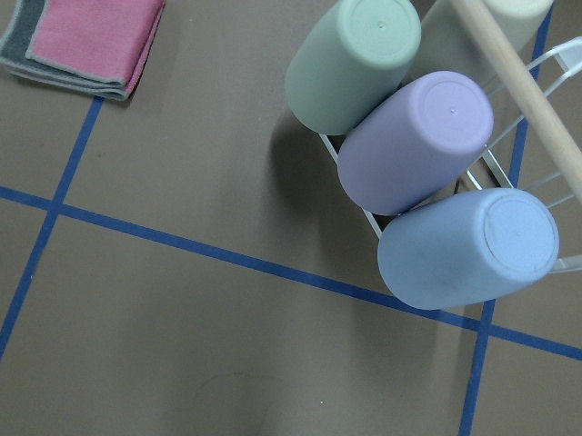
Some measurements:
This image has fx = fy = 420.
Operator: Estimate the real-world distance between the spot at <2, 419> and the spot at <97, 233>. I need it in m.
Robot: About 0.170 m
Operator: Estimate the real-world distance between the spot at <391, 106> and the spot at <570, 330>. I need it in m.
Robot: About 0.282 m
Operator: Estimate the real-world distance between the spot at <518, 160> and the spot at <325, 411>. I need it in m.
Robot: About 0.295 m
